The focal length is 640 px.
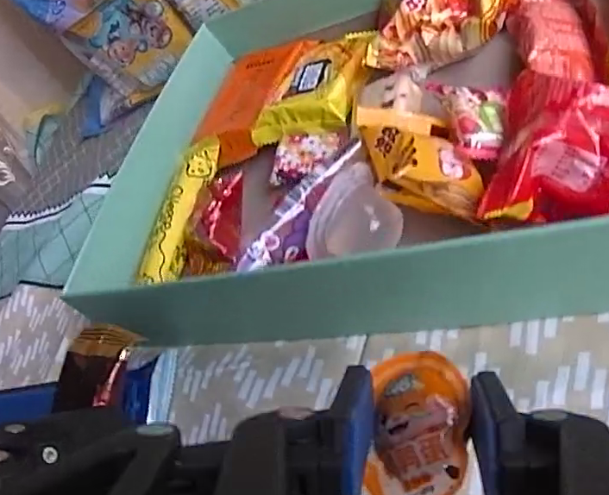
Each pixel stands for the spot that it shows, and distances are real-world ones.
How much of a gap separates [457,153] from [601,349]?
107 millimetres

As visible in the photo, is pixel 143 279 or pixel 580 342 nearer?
pixel 580 342

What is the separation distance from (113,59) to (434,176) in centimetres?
38.8

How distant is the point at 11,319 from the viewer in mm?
477

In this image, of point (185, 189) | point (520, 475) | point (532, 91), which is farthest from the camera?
point (185, 189)

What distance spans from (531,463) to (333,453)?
31mm

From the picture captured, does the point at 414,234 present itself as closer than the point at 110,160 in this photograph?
Yes

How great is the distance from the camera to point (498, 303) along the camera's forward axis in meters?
0.234

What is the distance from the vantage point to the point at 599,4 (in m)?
0.291

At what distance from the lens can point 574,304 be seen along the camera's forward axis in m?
0.223

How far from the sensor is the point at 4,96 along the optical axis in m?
0.694

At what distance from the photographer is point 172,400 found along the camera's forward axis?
0.329 meters

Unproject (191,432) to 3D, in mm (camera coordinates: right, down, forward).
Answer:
(-59, 92, 311)

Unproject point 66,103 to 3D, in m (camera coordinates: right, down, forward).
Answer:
(-0.293, -0.170, 0.731)

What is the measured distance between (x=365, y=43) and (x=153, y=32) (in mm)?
220

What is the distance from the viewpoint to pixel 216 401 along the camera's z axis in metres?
0.307

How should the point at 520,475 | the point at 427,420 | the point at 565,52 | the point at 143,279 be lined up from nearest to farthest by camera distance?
the point at 520,475 → the point at 427,420 → the point at 565,52 → the point at 143,279

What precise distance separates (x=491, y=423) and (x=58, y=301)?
0.423m

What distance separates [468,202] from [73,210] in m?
0.345

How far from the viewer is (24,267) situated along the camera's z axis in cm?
54.4

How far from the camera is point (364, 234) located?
0.935 feet

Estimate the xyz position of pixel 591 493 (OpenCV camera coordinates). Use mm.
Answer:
(33, 30, 67)

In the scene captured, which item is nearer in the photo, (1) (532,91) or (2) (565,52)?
(1) (532,91)
